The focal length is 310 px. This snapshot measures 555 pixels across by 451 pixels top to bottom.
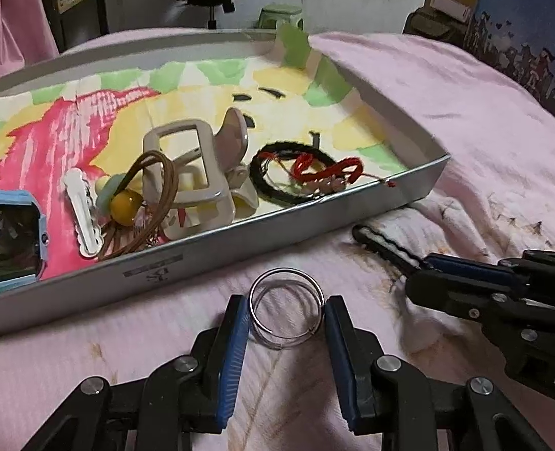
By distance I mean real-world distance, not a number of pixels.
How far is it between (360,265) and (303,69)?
0.713ft

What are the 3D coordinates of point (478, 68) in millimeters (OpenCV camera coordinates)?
(393, -310, 470)

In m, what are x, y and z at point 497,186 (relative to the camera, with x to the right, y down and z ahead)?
(0.185, -0.033, 0.216)

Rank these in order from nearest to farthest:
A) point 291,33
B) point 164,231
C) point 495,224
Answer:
point 164,231 < point 495,224 < point 291,33

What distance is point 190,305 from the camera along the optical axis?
12.0 cm

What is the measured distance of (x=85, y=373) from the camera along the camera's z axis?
90mm

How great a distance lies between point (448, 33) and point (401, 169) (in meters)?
1.384

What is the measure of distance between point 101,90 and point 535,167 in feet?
1.444

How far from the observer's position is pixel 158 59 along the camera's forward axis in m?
0.265

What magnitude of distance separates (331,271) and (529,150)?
320 millimetres

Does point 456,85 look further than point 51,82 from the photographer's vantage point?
Yes

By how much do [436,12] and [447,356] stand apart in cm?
171.2

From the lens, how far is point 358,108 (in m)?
0.238

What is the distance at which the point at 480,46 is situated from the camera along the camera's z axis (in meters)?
0.978

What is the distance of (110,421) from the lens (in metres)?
0.060

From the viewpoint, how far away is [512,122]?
323 mm

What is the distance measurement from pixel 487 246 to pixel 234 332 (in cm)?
15.5

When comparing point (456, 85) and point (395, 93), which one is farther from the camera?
point (456, 85)

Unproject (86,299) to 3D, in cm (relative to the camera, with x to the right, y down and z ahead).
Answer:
(-7.4, 2.8, 10.3)

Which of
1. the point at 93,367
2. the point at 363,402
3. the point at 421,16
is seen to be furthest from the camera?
the point at 421,16

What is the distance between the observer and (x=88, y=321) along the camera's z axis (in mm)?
106

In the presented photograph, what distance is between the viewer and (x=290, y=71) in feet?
0.938

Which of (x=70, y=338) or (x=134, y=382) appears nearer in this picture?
(x=134, y=382)
